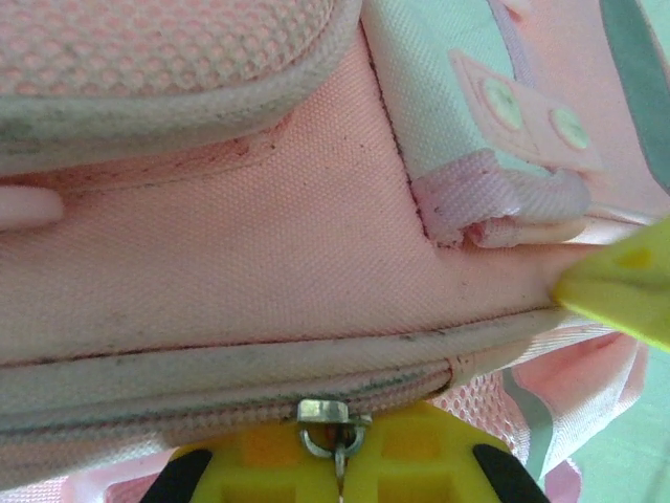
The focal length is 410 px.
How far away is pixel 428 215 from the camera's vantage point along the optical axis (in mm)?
78

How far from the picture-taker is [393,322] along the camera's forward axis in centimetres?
7.1

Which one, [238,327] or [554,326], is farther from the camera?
[554,326]

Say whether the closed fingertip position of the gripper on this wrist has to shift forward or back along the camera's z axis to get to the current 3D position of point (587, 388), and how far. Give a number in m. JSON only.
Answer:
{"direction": "forward", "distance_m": 0.030}

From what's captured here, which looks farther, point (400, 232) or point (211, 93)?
point (400, 232)

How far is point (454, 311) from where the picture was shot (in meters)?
0.077

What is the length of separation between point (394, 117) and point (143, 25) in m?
0.046

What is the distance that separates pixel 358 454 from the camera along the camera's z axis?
2.43 inches

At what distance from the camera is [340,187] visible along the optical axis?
0.073 meters

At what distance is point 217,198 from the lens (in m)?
0.066

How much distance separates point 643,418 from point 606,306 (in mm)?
268

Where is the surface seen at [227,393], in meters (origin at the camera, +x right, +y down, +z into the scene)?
(-0.016, 0.021, 0.061)

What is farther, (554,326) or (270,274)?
(554,326)

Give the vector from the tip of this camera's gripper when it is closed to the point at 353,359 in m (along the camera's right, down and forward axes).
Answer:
(0.001, -0.018, -0.028)

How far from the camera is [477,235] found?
8.0 centimetres

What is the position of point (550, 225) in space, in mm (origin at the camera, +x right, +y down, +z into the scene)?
(49, -6, 93)

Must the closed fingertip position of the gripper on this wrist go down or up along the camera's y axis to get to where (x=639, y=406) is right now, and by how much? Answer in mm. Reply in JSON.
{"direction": "down", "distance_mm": 71}

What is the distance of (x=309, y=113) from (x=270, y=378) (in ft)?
0.152

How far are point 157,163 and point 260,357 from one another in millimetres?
33

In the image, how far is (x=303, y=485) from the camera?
56mm

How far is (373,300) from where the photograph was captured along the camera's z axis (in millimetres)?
70

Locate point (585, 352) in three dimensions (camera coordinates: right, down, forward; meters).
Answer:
(0.080, 0.033, 0.131)

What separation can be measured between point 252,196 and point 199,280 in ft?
0.053

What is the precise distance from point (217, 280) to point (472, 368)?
0.049 metres

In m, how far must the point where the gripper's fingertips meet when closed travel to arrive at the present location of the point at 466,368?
0.032
